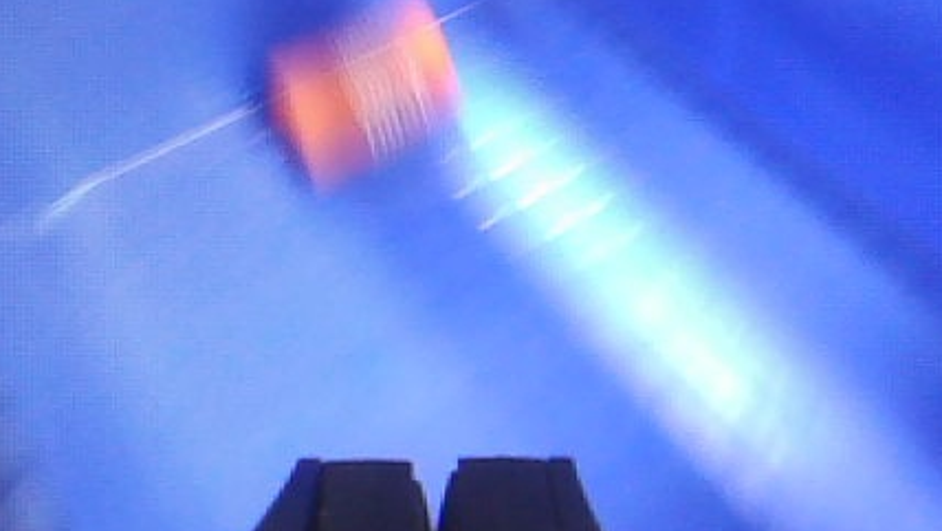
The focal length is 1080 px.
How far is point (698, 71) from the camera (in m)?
0.485
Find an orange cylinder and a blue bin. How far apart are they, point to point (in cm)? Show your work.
Orange cylinder: at (362, 84), depth: about 48.4 cm
Blue bin: at (881, 73), depth: about 39.5 cm
Gap in the image plane: about 19.3 cm
Depth gap = 48.4 - 39.5 = 8.9 cm
Straight-line distance = sqrt(gap in the image plane^2 + depth gap^2) = sqrt(19.3^2 + 8.9^2) = 21.3 cm
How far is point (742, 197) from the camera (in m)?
0.440
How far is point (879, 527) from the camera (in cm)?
35.2
